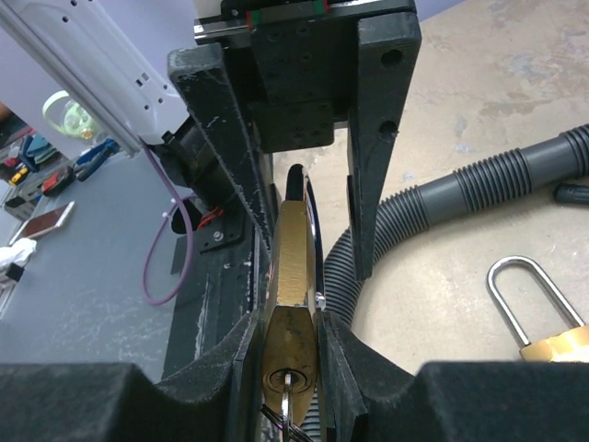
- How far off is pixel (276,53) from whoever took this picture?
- Pixel (276,53) is at a depth of 0.156 meters.
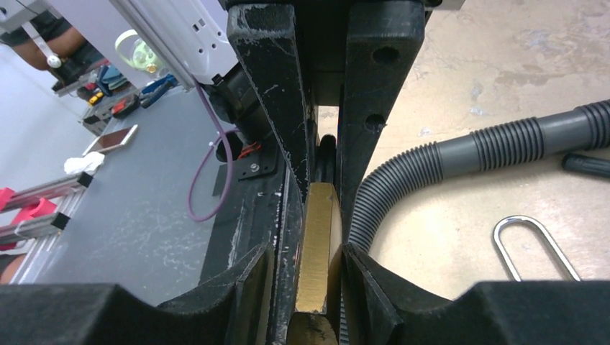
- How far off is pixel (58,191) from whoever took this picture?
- Pixel (58,191) is at a depth of 0.720 meters.
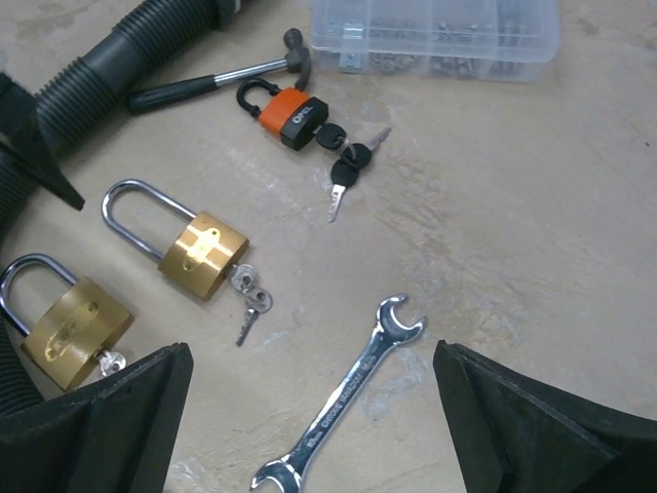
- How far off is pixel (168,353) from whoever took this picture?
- Pixel (168,353) is at a depth of 0.126 meters.
